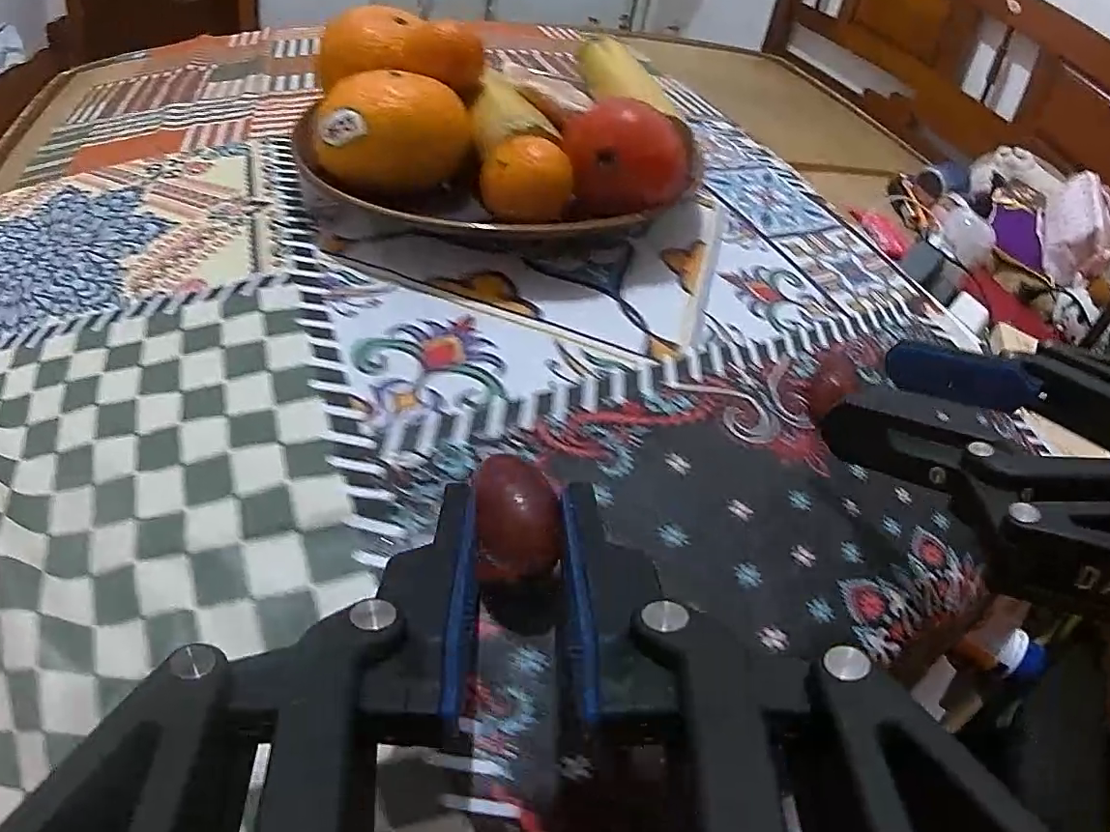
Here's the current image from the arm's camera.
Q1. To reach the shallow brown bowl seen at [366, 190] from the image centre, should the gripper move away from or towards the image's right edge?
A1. away from

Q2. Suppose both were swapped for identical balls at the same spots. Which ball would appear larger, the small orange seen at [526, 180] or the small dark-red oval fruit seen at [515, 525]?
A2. the small dark-red oval fruit

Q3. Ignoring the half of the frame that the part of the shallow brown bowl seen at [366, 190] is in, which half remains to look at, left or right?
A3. right

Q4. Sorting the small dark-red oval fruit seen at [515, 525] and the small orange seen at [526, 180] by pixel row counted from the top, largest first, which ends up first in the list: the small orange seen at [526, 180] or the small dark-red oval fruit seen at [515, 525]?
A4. the small dark-red oval fruit

